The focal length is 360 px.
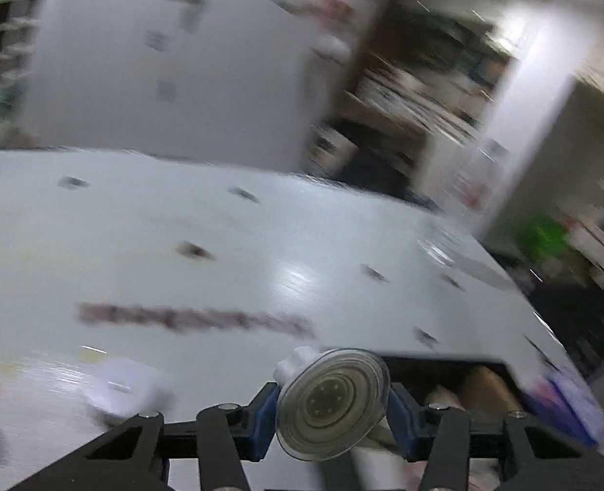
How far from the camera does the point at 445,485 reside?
0.055m

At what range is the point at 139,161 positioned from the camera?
1.729 feet

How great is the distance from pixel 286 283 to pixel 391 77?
2.932 metres

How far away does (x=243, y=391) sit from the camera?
268 mm

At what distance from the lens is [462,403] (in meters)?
0.292

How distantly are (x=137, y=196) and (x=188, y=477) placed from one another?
360 mm

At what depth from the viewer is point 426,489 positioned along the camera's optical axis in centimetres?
5.5

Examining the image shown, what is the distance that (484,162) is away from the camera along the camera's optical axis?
0.515 meters

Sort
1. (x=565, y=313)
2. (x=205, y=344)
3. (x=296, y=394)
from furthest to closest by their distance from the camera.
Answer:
(x=565, y=313) → (x=205, y=344) → (x=296, y=394)

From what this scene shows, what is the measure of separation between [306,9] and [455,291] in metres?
1.046

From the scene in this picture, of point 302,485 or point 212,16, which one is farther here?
point 212,16

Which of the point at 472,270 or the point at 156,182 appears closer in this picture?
the point at 156,182

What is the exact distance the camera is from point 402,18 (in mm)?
2817

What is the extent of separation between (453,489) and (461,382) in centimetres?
28.5

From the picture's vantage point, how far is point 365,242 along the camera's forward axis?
0.545 m

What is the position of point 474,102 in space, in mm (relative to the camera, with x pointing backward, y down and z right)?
(-2375, -1136, 1253)

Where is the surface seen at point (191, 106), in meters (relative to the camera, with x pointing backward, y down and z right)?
(-1.162, -0.493, -0.386)

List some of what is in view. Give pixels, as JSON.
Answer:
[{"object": "clear suction cup", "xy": [332, 404]}]
